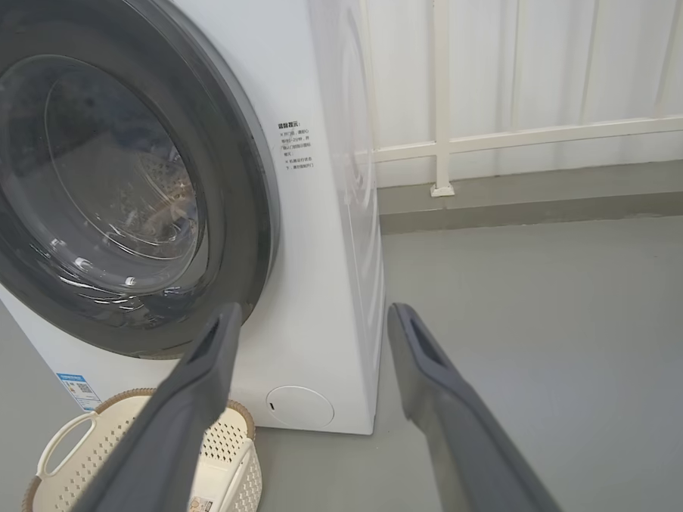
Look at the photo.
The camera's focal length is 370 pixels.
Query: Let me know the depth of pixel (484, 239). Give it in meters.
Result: 1.098 meters
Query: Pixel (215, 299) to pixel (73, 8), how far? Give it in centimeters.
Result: 30.3 centimeters
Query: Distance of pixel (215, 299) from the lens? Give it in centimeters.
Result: 41.2 centimeters
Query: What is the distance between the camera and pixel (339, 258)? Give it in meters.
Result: 0.405 meters
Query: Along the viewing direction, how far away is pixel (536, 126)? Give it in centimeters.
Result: 109.2 centimeters
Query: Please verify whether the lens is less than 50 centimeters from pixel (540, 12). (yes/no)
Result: no
